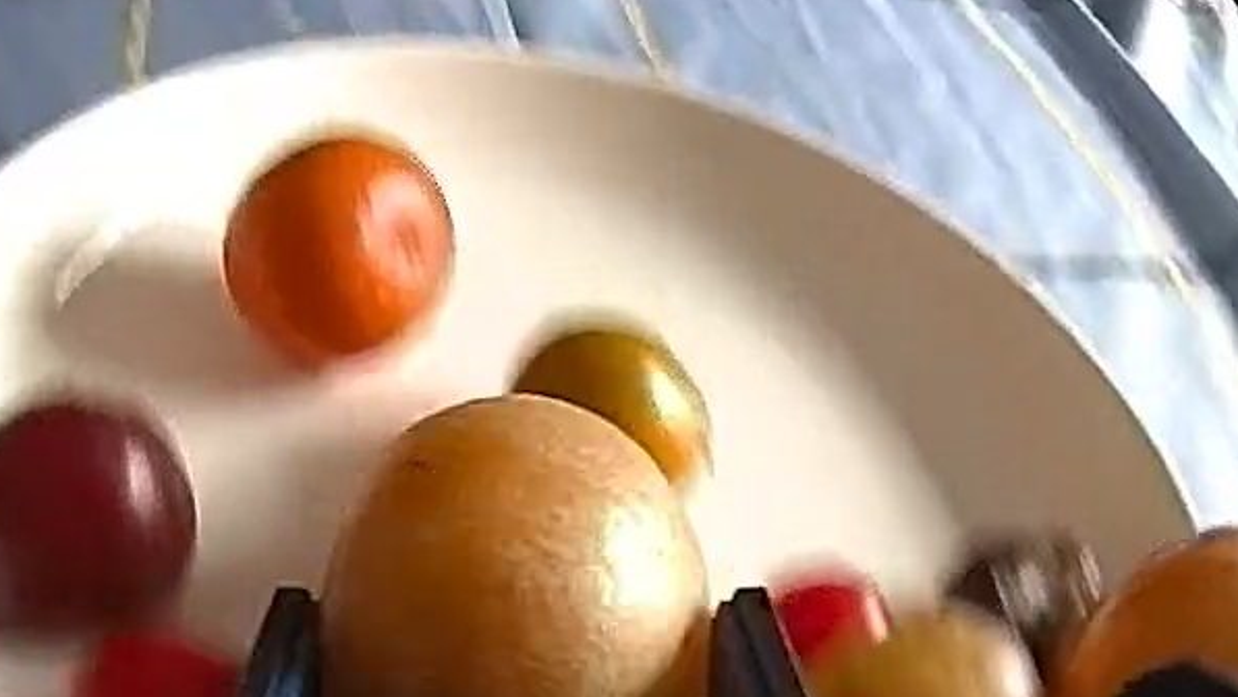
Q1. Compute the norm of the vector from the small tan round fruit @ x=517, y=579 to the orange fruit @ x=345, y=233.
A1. 13.0 cm or so.

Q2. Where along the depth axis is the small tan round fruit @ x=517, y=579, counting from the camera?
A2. It's roughly 11.0 cm from the lens.

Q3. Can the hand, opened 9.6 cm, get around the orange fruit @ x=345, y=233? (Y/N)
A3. Y

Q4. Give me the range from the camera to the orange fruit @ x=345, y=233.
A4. Roughly 23.0 cm.

